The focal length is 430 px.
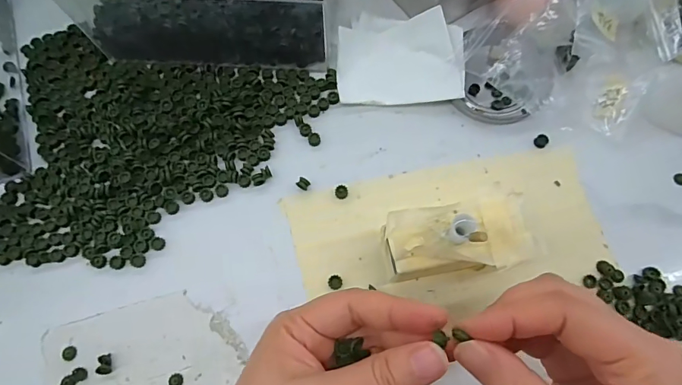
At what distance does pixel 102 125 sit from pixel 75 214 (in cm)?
6.7

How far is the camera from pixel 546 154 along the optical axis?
0.963 feet

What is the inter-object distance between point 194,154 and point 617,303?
28.7 centimetres

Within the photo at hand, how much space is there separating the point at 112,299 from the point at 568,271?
0.948 feet

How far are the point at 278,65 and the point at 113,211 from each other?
156 millimetres

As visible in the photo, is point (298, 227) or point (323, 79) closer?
point (298, 227)

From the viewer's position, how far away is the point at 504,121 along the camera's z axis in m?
0.304

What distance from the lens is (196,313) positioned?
0.266 metres

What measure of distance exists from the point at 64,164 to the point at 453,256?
268mm

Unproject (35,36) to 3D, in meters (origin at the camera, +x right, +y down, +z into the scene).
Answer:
(-0.243, -0.123, 0.339)

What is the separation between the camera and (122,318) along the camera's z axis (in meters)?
0.267

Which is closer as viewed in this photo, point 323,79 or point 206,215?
point 206,215

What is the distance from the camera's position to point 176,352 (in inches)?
10.18

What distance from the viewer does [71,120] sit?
0.307 metres

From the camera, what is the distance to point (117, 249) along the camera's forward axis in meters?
0.280

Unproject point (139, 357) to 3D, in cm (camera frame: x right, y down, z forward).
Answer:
(-12.2, 10.0, 25.9)

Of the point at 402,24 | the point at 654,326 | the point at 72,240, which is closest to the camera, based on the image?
the point at 654,326

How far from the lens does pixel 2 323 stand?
10.57 inches

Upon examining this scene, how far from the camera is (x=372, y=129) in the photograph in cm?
30.6

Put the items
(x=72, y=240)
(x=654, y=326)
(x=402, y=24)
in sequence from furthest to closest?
1. (x=402, y=24)
2. (x=72, y=240)
3. (x=654, y=326)

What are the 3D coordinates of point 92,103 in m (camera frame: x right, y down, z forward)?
(-0.183, -0.065, 0.315)

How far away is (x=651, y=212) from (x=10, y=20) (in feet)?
1.647

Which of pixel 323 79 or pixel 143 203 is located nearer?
pixel 143 203
